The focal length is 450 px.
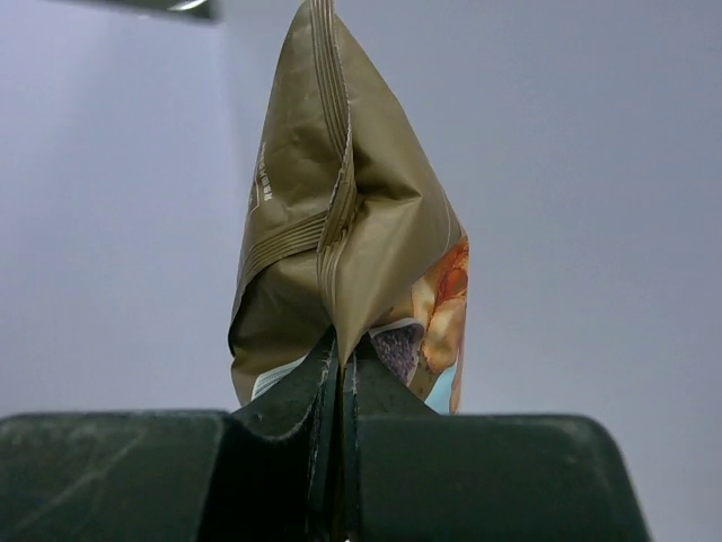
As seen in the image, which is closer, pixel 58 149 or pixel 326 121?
pixel 326 121

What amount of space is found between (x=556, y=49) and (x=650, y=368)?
412 mm

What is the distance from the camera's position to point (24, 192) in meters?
0.656

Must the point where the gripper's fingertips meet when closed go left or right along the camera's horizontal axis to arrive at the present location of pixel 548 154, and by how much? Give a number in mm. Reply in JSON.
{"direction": "right", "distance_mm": 228}

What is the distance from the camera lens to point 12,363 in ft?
2.102

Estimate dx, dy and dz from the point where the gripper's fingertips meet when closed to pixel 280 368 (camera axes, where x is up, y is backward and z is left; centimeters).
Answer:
(-1.3, -0.5, 2.3)

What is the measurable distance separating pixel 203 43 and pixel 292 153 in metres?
0.879

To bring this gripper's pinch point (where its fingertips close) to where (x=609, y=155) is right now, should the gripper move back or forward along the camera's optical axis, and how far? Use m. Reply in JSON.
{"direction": "forward", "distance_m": 0.347}

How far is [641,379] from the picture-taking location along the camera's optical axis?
23.15 inches

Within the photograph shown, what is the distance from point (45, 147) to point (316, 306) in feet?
2.445

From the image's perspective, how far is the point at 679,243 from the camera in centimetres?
49.1

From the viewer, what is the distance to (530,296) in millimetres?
608

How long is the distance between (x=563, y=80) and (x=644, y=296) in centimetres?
27.2

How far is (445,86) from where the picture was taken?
0.581 m

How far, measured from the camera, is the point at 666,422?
23.44 inches

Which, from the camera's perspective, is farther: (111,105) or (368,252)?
(111,105)

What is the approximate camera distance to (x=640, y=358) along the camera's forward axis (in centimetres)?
56.9

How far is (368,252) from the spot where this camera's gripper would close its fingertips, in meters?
0.035

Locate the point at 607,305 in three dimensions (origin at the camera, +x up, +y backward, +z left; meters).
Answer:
(-0.039, -0.560, -0.309)

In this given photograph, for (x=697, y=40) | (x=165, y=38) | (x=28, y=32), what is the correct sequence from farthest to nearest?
(x=165, y=38) > (x=28, y=32) > (x=697, y=40)

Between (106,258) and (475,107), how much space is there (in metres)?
0.630

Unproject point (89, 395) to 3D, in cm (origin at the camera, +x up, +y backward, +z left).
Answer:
(-20.3, -73.8, 45.7)

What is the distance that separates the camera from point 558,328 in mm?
606

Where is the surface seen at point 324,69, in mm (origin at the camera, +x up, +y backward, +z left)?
(62, -135, 12)

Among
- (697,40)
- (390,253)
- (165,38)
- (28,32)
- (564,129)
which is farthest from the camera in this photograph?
(165,38)

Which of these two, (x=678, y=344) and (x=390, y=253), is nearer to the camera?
(x=390, y=253)

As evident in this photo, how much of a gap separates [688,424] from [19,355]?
93.9 cm
